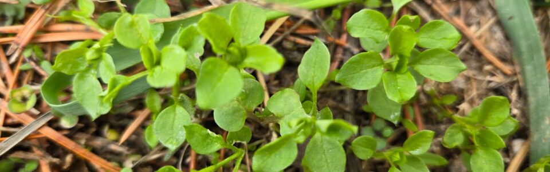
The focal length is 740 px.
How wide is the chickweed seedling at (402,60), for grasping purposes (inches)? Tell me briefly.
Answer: Somewhere near 1.0 inches.
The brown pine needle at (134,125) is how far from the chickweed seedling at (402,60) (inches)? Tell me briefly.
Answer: The distance is about 2.4 inches.
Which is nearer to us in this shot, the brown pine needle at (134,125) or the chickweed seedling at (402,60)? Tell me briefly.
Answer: The chickweed seedling is nearer.
